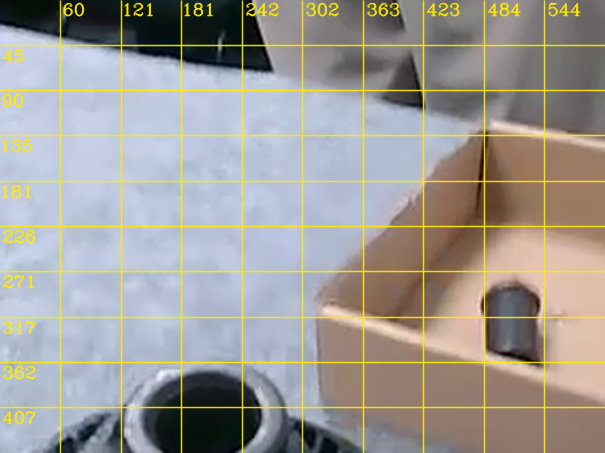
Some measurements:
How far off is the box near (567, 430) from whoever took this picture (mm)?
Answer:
About 275 millimeters
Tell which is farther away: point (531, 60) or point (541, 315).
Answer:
Point (531, 60)
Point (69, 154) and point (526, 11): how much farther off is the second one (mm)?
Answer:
About 241 millimeters
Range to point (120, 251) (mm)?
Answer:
About 410 millimeters
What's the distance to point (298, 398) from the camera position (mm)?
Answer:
About 325 millimeters
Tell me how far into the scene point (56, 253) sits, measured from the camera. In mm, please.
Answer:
About 411 millimeters
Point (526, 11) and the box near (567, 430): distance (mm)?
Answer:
About 510 millimeters
